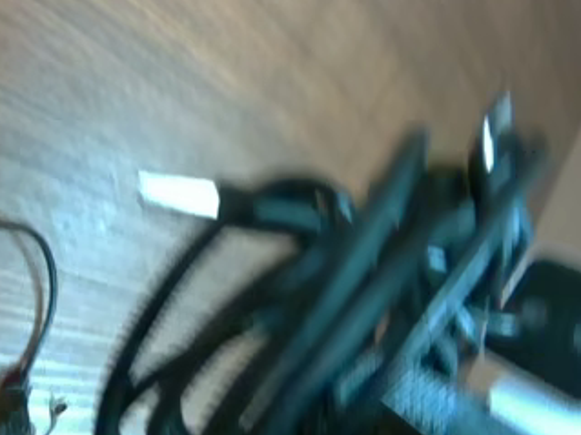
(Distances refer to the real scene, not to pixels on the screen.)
Euclidean distance the spot at (574, 164) to the spot at (297, 68): 61.0 cm
farther from camera (the spot at (550, 246) vs the spot at (102, 213)): the spot at (550, 246)
measured depth of the spot at (574, 164): 85.2 cm
